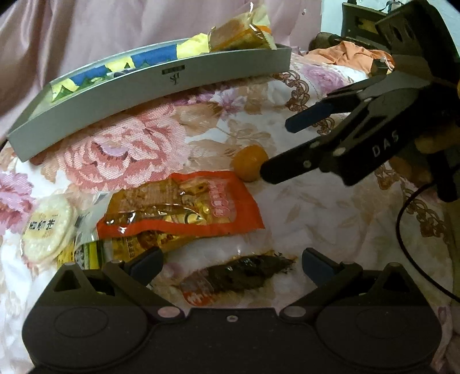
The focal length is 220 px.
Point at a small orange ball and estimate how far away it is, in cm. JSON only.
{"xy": [246, 162], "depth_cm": 20.0}
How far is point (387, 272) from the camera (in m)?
0.070
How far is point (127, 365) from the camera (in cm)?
3.6
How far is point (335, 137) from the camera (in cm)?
11.6
